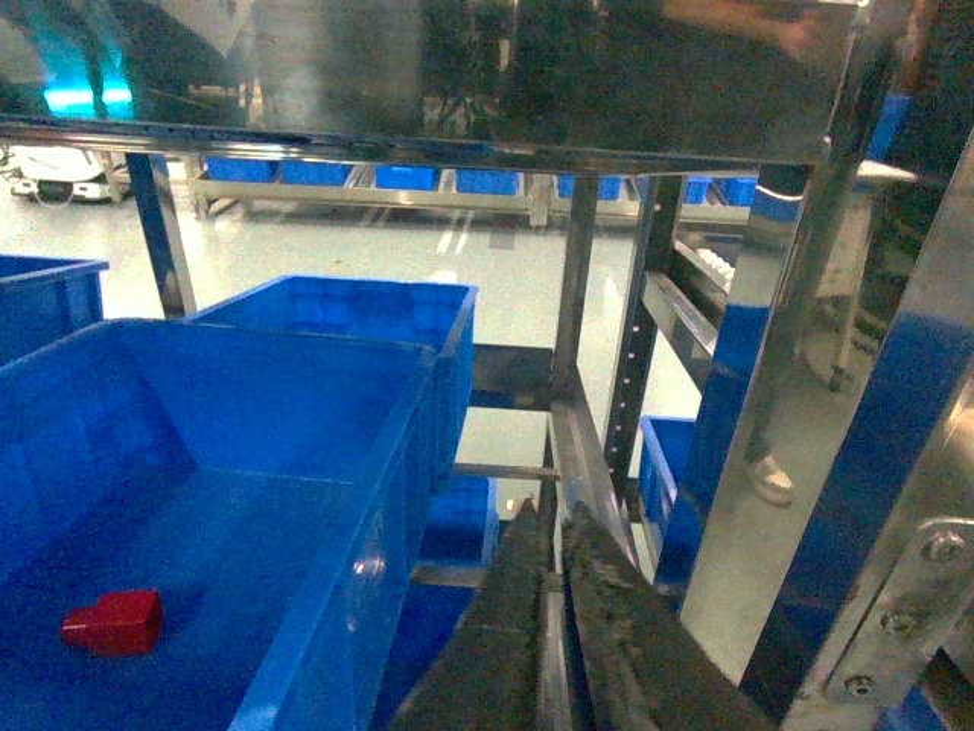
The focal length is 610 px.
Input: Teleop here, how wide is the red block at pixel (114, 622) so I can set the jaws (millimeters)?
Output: 44 millimeters
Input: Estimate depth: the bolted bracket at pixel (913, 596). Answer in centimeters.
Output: 26.8 centimeters
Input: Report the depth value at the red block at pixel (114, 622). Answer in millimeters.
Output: 423 millimeters
